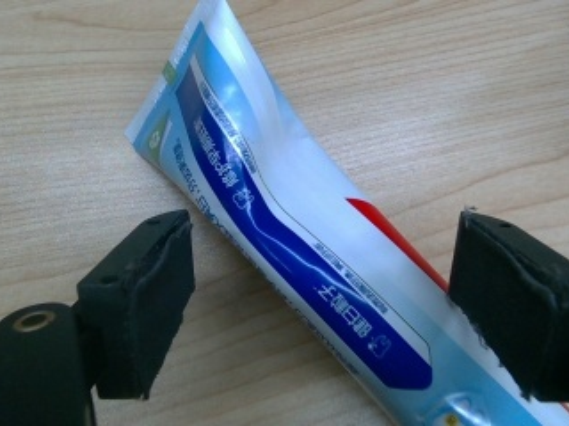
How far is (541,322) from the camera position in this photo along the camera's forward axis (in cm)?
6.5

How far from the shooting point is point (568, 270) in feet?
0.220

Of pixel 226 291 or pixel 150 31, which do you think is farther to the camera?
pixel 150 31

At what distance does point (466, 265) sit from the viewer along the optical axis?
3.43 inches

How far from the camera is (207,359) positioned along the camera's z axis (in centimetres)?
12.1

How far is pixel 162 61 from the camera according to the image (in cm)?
14.5

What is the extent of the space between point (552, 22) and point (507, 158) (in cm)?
7.2

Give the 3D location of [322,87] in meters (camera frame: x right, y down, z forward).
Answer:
(0.015, -0.048, 0.148)

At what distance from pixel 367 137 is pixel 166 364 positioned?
0.104 meters

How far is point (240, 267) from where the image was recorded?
0.129 meters

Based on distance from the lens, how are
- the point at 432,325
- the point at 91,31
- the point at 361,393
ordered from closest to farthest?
the point at 432,325 → the point at 361,393 → the point at 91,31

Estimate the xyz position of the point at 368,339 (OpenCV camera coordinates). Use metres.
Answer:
(0.020, 0.030, 0.091)

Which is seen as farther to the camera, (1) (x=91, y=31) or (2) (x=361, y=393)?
(1) (x=91, y=31)

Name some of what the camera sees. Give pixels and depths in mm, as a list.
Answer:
- tube (292,220): 97 mm

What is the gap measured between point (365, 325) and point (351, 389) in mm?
43

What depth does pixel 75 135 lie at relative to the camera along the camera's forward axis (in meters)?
0.135

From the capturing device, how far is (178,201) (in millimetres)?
132
